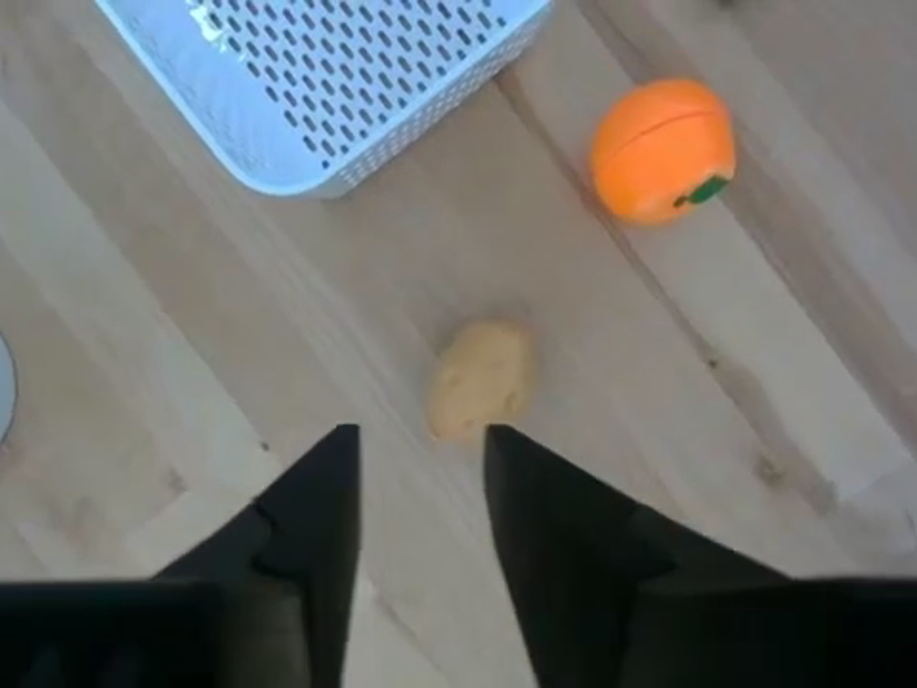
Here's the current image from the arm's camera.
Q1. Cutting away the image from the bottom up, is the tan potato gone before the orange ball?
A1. yes

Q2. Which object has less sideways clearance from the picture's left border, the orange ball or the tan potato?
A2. the tan potato

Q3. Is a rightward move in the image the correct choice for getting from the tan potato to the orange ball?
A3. yes

